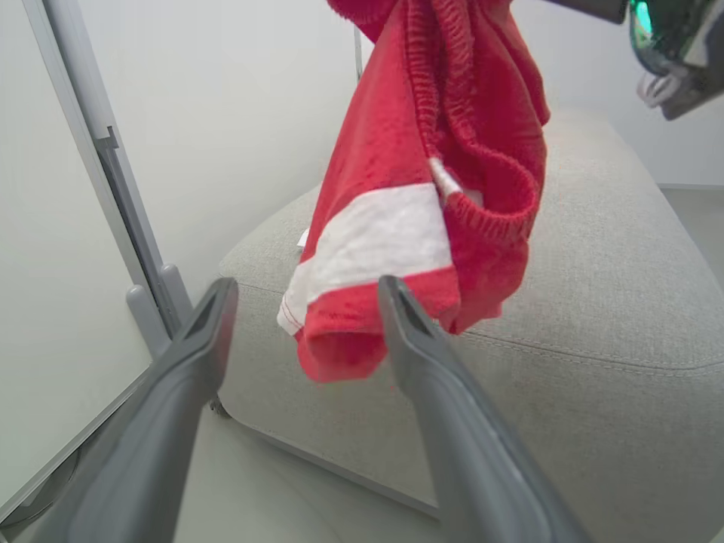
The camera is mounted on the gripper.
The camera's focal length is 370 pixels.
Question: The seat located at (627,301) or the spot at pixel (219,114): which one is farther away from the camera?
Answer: spot at pixel (219,114)

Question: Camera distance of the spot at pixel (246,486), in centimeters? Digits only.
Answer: 54.7

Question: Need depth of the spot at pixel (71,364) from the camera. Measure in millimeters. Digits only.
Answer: 511

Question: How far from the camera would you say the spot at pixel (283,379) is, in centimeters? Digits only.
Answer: 41.0

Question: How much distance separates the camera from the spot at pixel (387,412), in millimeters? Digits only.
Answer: 364

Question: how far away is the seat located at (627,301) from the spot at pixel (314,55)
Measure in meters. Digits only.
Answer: 1.049

